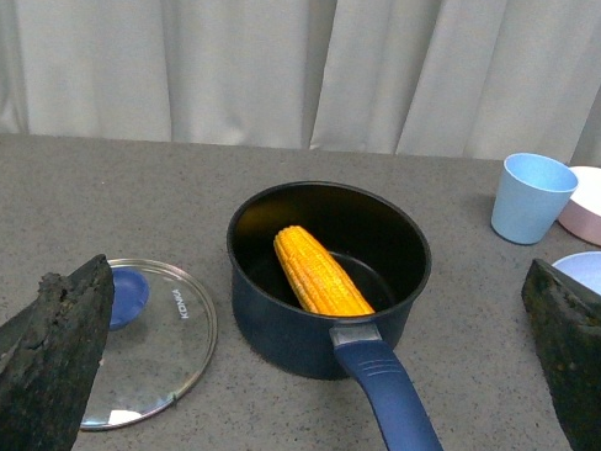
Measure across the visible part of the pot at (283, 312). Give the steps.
Actual size ≈ 13.0 cm
Opposite edges: (245, 338), (405, 323)
Size in the image = √((405 - 245)² + (338 - 323)²) = 161 px
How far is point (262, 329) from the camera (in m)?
0.385
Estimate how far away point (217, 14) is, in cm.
61.0
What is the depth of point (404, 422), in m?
0.266
